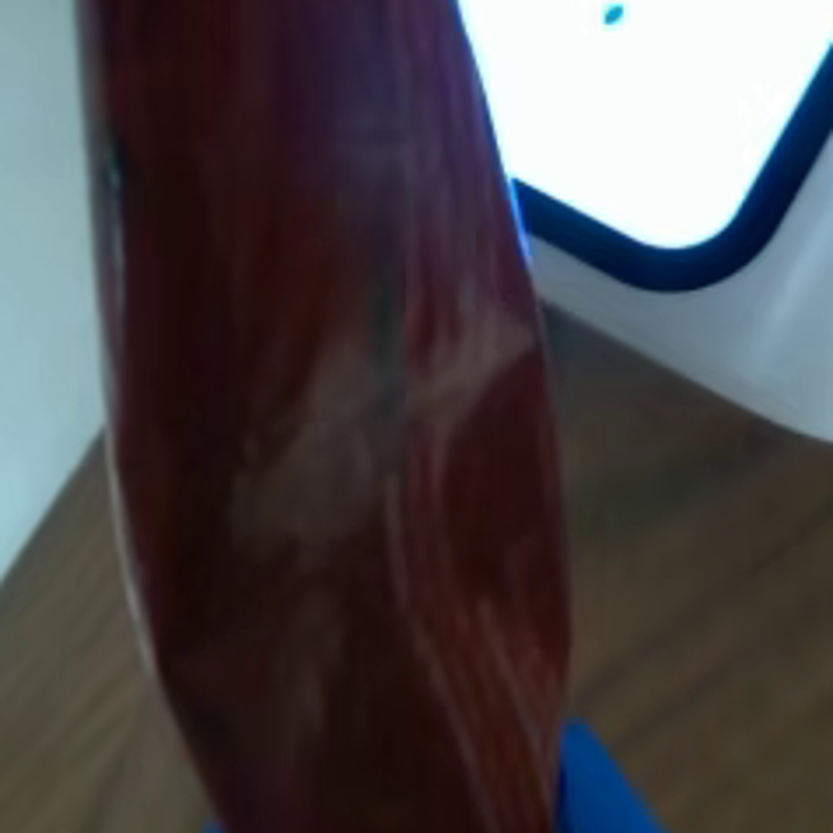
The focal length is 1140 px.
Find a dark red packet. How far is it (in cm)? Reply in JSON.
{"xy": [320, 453], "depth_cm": 6.2}
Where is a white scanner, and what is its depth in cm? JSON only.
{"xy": [824, 68], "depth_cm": 14.4}
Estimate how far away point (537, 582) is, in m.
0.071
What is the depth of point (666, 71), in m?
0.151
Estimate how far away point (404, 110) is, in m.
0.061
